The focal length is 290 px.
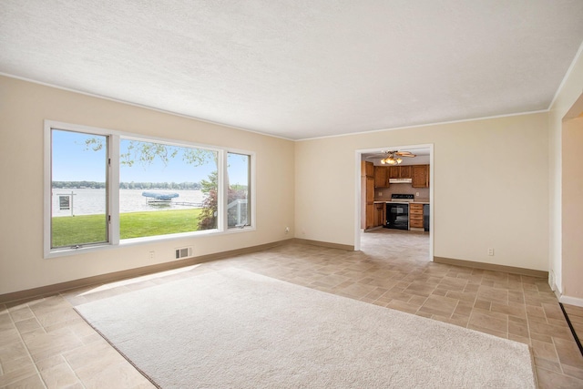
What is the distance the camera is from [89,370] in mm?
2221

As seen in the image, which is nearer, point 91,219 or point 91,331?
point 91,331

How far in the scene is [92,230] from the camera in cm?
432

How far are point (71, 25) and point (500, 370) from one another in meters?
4.40

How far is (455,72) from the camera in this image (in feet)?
10.5

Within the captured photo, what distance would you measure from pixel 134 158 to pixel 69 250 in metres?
1.84

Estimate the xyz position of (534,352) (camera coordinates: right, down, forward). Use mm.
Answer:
(2104, 1366, 2473)

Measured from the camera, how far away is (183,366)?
225 cm

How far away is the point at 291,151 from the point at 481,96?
14.8 ft

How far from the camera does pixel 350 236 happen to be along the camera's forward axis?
6.77 meters

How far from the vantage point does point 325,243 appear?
23.5ft

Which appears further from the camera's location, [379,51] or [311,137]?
[311,137]

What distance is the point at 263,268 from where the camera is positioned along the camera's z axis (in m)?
5.14

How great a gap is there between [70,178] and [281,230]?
4.49 metres

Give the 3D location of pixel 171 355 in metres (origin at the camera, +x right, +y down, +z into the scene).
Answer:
(-1.01, 1.36, 2.40)

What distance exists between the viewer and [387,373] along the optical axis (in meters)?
2.17

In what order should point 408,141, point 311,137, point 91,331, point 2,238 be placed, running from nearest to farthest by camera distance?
point 91,331 → point 2,238 → point 408,141 → point 311,137

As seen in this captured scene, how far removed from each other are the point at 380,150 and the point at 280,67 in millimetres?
3893

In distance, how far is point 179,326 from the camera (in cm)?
292

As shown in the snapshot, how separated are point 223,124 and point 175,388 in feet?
15.9

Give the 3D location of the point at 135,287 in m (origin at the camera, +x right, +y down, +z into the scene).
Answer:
(-2.22, 1.32, 4.05)

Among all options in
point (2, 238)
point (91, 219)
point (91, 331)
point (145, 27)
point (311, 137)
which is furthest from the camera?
point (311, 137)
